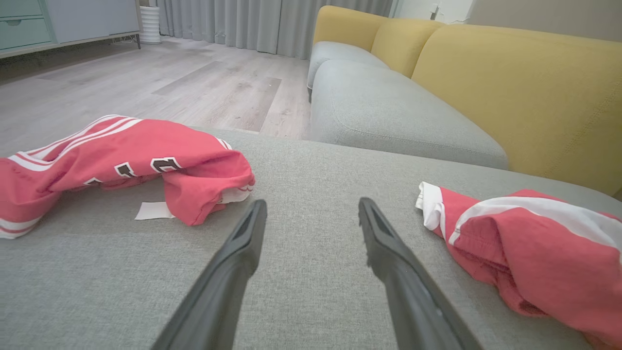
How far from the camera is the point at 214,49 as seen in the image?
112.56 inches

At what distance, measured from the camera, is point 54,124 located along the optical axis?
992mm

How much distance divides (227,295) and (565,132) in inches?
35.12

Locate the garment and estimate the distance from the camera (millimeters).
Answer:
[122,161], 208 millimeters

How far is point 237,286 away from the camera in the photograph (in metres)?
0.071

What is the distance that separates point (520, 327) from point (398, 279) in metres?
0.224

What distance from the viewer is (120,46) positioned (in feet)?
7.555

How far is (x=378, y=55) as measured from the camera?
7.128 feet

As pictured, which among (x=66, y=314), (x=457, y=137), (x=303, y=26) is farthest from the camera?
(x=303, y=26)

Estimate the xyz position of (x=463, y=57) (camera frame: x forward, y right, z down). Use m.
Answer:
(1.048, 0.692, -0.585)

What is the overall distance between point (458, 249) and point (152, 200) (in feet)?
1.046

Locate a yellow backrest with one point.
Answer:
(510, 96)

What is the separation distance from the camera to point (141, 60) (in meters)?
2.007

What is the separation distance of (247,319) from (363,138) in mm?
549

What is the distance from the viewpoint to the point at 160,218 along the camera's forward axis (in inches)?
9.12

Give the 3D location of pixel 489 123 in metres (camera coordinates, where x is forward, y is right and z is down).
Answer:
(0.834, 0.640, -0.225)

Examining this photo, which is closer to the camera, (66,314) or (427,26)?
(66,314)

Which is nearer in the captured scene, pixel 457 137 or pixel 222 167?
pixel 222 167

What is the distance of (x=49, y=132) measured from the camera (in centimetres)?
93.5
